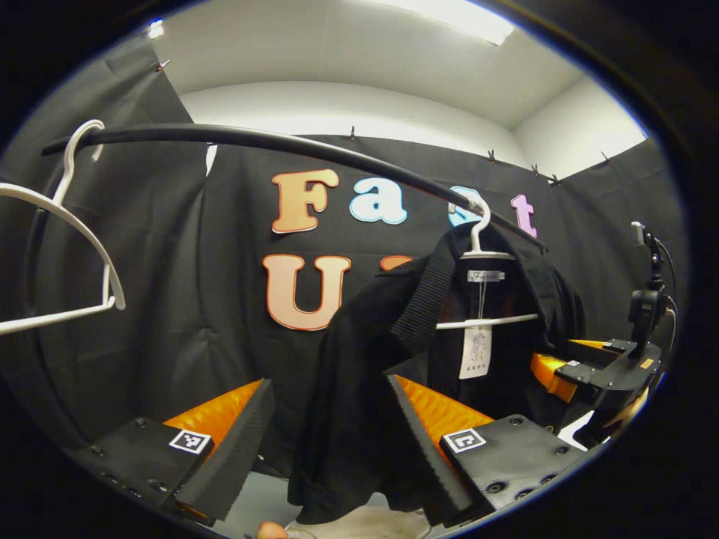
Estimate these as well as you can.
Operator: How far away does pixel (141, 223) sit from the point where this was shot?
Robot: approx. 49.2 cm
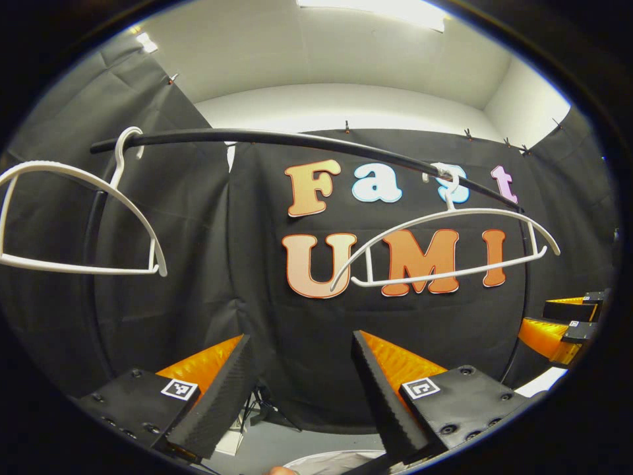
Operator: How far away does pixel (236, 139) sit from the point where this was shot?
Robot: approx. 20.1 cm
